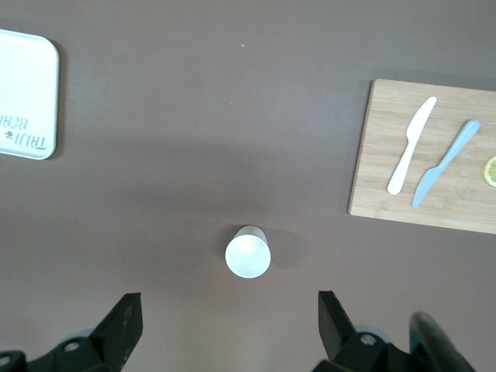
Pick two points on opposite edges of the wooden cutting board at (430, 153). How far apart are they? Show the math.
Actual size ≈ 23.9 cm
Endpoints: (422, 223), (438, 86)
Size in the image = √((438 - 422)² + (223 - 86)²) = 138 px
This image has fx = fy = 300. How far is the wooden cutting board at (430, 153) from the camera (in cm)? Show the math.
Distance = focal length · actual size / size in the image = 300 · 23.9 / 138 = 52.0 cm
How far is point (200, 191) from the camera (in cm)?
56.9
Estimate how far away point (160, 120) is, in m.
0.547
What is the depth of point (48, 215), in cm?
59.9
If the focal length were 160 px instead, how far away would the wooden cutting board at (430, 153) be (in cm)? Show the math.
Distance = focal length · actual size / size in the image = 160 · 23.9 / 138 = 27.7 cm
